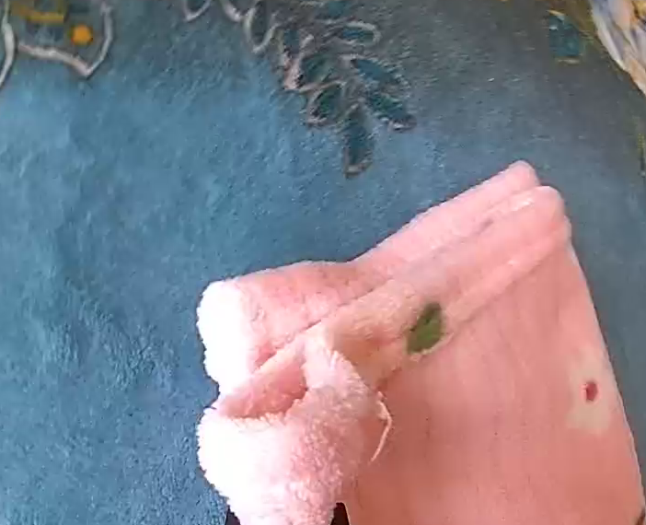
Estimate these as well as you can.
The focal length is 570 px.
[request] Tell me the distance from the viewpoint to point (351, 99).
[reply] The depth is 20.1 cm.
[request] Any idea how far point (122, 298) is from point (556, 227)?
[reply] roughly 13.8 cm
[request] Okay, point (490, 173) versus point (589, 474): which one's closer to the camera?
[reply] Should be point (589, 474).
[request] Depth ordering question: point (556, 227) in front of point (122, 298) relative to the camera? Write 1 for yes and 0 for no.
[reply] 0
[request] Tell me the distance from the viewpoint to point (369, 125).
[reply] About 20.1 cm.
